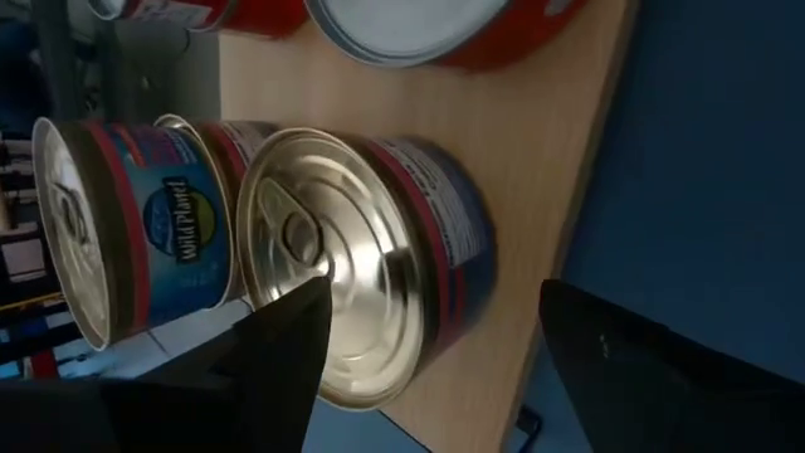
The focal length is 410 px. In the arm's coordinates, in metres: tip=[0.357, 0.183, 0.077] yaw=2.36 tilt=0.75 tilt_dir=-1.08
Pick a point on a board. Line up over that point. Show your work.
Board: pixel (554, 164)
Spot straight below the gripper: (443, 301)
Offset right in the picture: about 0.016 m
Offset up in the picture: about 0.036 m
Picture right, in the arm's axes = (cos(yaw), sin(yaw)) = (cos(2.36), sin(2.36)) = (-0.710, 0.704)
Picture up, in the arm's axes = (-sin(yaw), cos(yaw)) = (-0.704, -0.710)
Move = offset right * picture right + offset up * picture up = 0.016 * (-0.710, 0.704) + 0.036 * (-0.704, -0.710) = (-0.037, -0.014) m
Target = tip + move = (0.357, 0.183) + (-0.037, -0.014) = (0.320, 0.169) m
Length of the move = sqrt((-0.037)^2 + (-0.014)^2) = 0.040 m
Lined up already (within 0.02 m)? 0.040 >= 0.02, so no
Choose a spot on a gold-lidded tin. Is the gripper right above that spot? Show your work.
Gold-lidded tin: pixel (365, 264)
Spot straight below the gripper: (443, 301)
Offset right in the picture: about -0.016 m
Offset up in the picture: about 0.010 m
Picture right, in the arm's axes = (cos(yaw), sin(yaw)) = (cos(2.36), sin(2.36)) = (-0.710, 0.704)
Picture up, in the arm's axes = (-sin(yaw), cos(yaw)) = (-0.704, -0.710)
Move = offset right * picture right + offset up * picture up = -0.016 * (-0.710, 0.704) + 0.010 * (-0.704, -0.710) = (0.004, -0.018) m
Target = tip + move = (0.357, 0.183) + (0.004, -0.018) = (0.361, 0.165) m
Length of the move = sqrt(0.004^2 + (-0.018)^2) = 0.018 m
Lined up (within 0.02 m)? 0.018 < 0.02, so yes
